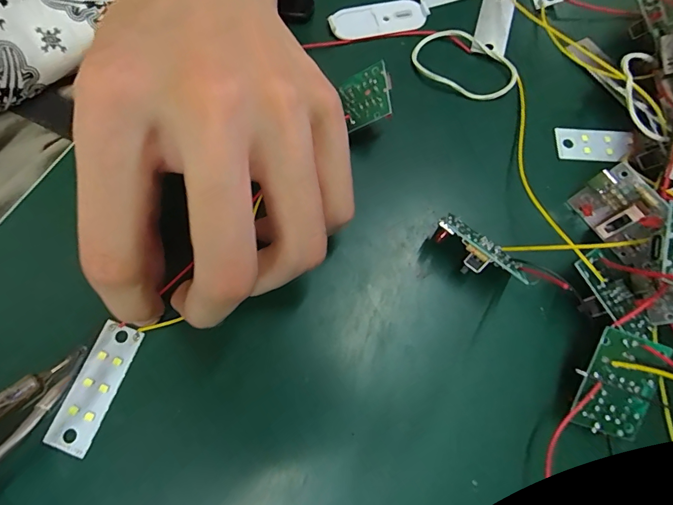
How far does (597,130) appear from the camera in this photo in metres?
0.191

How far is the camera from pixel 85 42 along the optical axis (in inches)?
10.19

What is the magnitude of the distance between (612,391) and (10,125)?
36.4 cm

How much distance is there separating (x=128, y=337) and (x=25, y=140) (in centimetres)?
21.3

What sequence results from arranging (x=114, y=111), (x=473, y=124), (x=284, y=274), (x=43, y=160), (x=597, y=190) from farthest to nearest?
(x=43, y=160) > (x=473, y=124) > (x=597, y=190) > (x=284, y=274) > (x=114, y=111)

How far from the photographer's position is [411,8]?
206mm

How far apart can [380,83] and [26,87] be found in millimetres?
230

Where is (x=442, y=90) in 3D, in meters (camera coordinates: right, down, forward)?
(0.050, -0.078, 0.194)

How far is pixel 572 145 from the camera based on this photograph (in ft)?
0.623

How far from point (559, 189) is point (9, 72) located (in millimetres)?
312

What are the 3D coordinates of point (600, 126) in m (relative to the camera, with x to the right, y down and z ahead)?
(0.122, -0.059, 0.193)

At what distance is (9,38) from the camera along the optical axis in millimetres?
225

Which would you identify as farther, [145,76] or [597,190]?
[597,190]

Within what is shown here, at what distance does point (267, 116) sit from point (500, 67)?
5.50 inches

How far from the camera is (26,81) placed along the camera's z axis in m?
0.237

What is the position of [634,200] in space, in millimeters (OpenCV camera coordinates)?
(114, -20, 160)

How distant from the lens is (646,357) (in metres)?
0.142

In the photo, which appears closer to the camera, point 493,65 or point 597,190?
point 597,190

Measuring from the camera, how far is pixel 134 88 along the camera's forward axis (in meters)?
0.098

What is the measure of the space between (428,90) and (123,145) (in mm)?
149

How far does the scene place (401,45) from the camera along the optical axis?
202 mm

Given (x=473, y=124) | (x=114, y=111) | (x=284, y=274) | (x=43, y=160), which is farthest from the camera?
(x=43, y=160)

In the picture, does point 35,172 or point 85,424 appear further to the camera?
point 35,172
